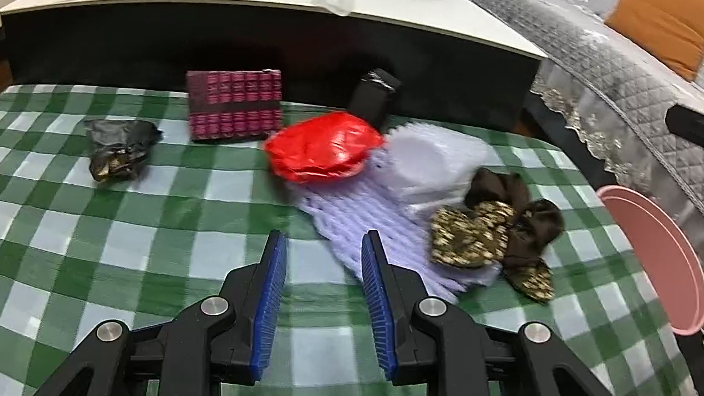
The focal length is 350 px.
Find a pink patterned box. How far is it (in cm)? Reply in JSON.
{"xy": [234, 105], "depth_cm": 27.1}
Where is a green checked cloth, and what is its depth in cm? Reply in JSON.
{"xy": [40, 266], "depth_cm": 15.3}
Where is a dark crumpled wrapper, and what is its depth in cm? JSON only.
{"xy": [117, 148], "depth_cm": 22.1}
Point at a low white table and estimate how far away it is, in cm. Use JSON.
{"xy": [268, 3], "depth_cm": 26.7}
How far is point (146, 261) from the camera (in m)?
0.178
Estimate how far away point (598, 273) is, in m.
0.210
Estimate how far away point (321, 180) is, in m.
0.222
